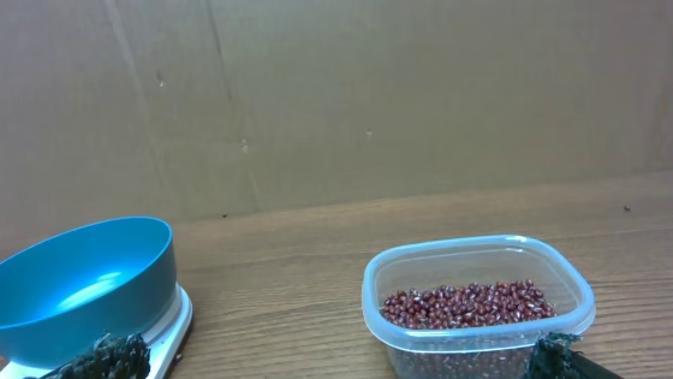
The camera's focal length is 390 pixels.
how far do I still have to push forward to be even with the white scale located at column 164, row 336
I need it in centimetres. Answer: The white scale located at column 164, row 336 is 20.7 centimetres ahead.
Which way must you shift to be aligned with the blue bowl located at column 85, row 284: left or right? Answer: Left, no doubt.
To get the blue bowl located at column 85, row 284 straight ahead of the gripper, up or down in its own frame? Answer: For pointing at the blue bowl located at column 85, row 284, the required vertical shift in the gripper frame is down.
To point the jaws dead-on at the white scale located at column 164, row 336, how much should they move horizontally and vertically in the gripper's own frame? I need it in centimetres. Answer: The gripper should go 16.5 centimetres to the left and 18.1 centimetres down.
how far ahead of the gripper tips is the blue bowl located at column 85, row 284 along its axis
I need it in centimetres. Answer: The blue bowl located at column 85, row 284: 26.7 centimetres.
